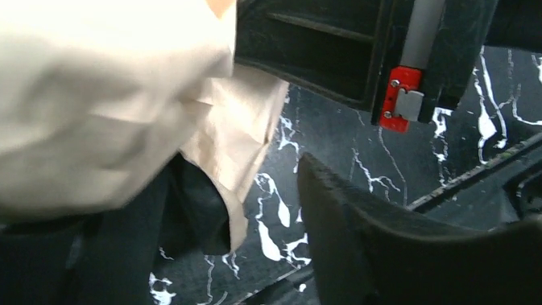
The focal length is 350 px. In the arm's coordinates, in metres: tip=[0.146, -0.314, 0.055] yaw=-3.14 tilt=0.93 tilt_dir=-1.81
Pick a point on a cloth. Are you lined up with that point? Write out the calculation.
Cloth: at (34, 146)
Going straight down, the gripper lands at: (221, 156)
Gap right in the image ≈ -0.058 m
Gap up in the image ≈ 0.011 m
Image right, in the arm's axes = (cos(yaw), sin(yaw)) = (cos(-3.14), sin(-3.14)) = (-1.000, -0.002)
Image up, in the arm's axes = (-sin(yaw), cos(yaw)) = (0.002, -1.000)
Move = gap right × image right + gap up × image up = -0.058 × (-1.000, -0.002) + 0.011 × (0.002, -1.000) = (0.058, -0.011) m
Goal = tip + move = (0.146, -0.314) + (0.058, -0.011) = (0.204, -0.325) m
Length of the move = √(0.058² + (-0.011)²) = 0.059 m
Lined up (within 0.02 m)? 0.059 ≥ 0.02, so no
